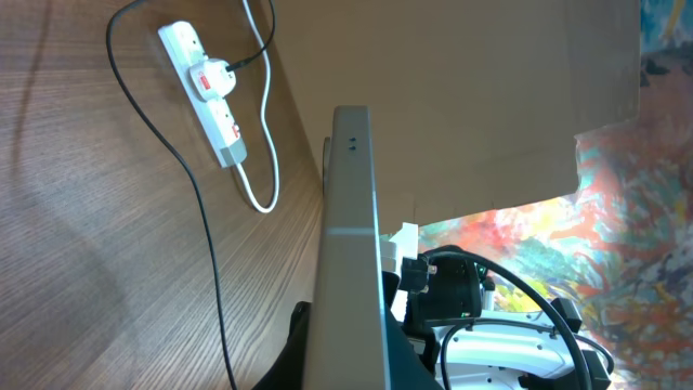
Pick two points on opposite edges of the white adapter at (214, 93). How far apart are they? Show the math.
Real size ≈ 20.0 cm
Edges: (181, 22), (245, 156)
Size in pixels = √((245 − 181)² + (156 − 22)²) = 148 px
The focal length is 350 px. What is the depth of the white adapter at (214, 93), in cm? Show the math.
Depth = focal length × real size / size in pixels = 350 × 20.0 / 148 = 47.3 cm
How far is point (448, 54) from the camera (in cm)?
79.6
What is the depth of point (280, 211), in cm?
69.1
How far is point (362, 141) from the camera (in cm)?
11.5
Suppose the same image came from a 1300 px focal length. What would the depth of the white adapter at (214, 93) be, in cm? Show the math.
Depth = focal length × real size / size in pixels = 1300 × 20.0 / 148 = 175.7 cm
